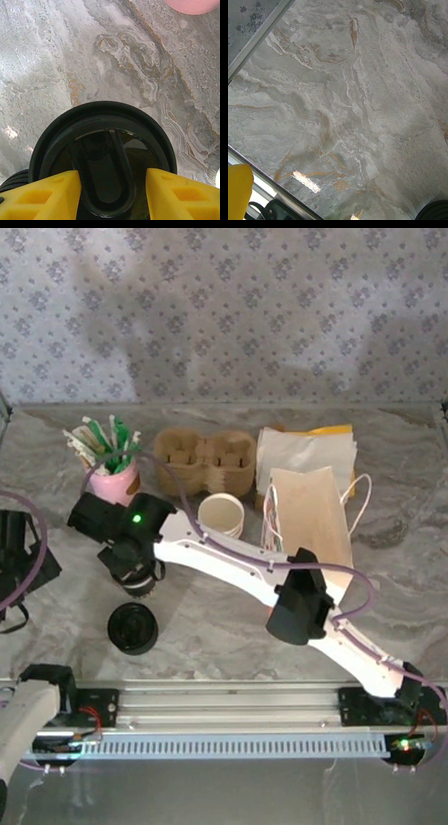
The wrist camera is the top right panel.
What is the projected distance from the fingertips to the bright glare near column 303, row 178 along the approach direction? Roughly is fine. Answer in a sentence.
Moving straight along its axis, the tool tip reaches the level of the bright glare near column 303, row 178 after 15 cm.

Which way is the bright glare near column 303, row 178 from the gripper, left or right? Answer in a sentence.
The side of the gripper that the bright glare near column 303, row 178 is on is the left.

